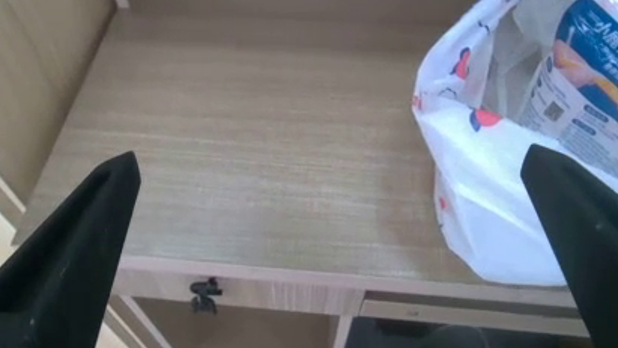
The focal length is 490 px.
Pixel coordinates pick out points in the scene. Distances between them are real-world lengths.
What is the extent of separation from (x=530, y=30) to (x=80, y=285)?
0.572m

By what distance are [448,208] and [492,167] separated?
53 millimetres

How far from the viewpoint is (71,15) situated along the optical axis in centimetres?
52.5

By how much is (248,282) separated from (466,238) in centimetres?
21.0

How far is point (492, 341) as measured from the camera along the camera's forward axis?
3.615 feet

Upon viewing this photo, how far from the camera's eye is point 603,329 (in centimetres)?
10.0

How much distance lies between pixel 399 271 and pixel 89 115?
0.344 metres

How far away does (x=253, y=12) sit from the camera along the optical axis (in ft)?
2.004

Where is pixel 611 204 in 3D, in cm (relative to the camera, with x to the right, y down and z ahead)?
(6.1, 0.6, 10.6)

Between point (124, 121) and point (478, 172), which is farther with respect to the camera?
point (124, 121)

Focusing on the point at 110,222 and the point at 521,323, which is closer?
the point at 110,222

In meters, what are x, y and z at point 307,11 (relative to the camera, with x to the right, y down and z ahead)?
(-0.004, -0.197, 0.617)

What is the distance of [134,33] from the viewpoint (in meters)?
0.580

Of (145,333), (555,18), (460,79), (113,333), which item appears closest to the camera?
(460,79)

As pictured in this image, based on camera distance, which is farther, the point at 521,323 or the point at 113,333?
the point at 113,333

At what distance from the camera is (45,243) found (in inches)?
3.63

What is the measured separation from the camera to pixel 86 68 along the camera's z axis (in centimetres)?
56.4

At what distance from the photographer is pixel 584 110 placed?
0.407 meters

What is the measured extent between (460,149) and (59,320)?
0.330m

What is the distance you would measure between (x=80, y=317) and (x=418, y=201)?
1.306 ft

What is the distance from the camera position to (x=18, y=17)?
44.4cm

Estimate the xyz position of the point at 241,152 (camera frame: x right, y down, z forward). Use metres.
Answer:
(-0.068, -0.019, 0.485)

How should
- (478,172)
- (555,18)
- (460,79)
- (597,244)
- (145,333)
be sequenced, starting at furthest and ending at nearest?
(145,333) > (555,18) > (460,79) > (478,172) > (597,244)
